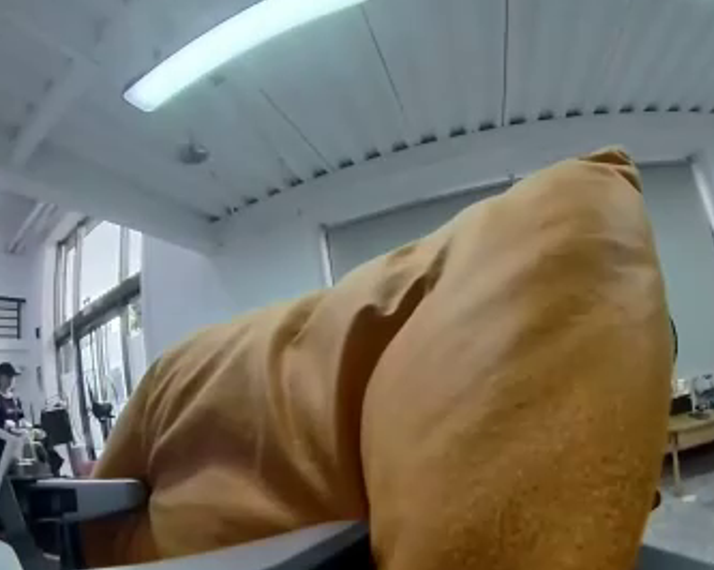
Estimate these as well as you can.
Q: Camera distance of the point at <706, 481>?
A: roughly 100.3 cm
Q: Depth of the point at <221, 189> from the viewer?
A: roughly 296.2 cm
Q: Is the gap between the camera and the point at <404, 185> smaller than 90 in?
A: no
